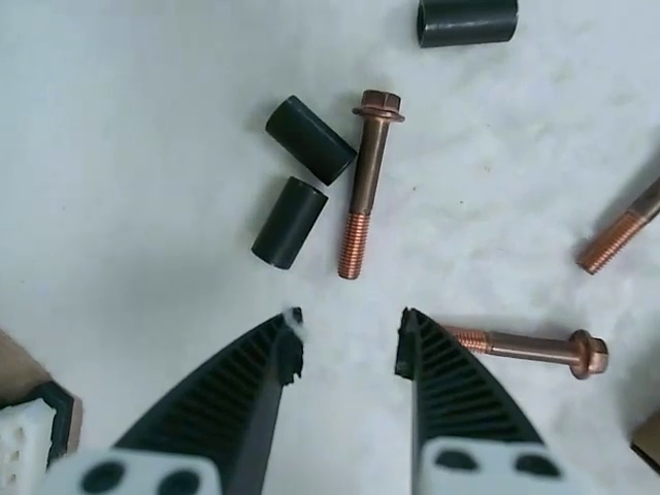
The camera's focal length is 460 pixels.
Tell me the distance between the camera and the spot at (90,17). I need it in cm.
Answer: ~18.6 cm
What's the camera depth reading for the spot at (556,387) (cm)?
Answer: ~20.9 cm
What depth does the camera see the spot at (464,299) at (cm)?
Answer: ~20.3 cm
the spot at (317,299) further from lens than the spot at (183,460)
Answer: yes
